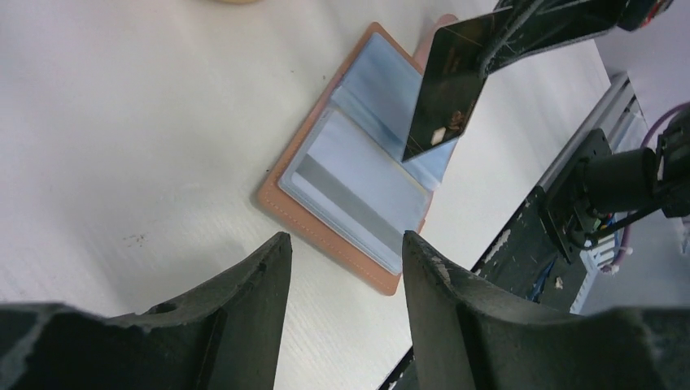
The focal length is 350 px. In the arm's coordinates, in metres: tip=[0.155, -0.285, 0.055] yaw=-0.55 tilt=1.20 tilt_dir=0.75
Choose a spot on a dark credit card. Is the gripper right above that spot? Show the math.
Dark credit card: pixel (451, 81)
Where the gripper would land: (297, 248)
Gap right in the picture ~ 0.053 m
Gap up in the picture ~ 0.082 m
Picture right, in the arm's axes = (cos(yaw), sin(yaw)) = (cos(-0.55), sin(-0.55)) = (0.853, -0.523)
Picture up, in the arm's axes = (-sin(yaw), cos(yaw)) = (0.523, 0.853)
Move = gap right * picture right + gap up * picture up = 0.053 * (0.853, -0.523) + 0.082 * (0.523, 0.853) = (0.088, 0.042) m
New position = tip + move = (0.155, -0.285) + (0.088, 0.042) = (0.243, -0.243) m
Length of the move = sqrt(0.088**2 + 0.042**2) = 0.098 m
Lined up (within 0.02 m)? 0.098 >= 0.02, so no
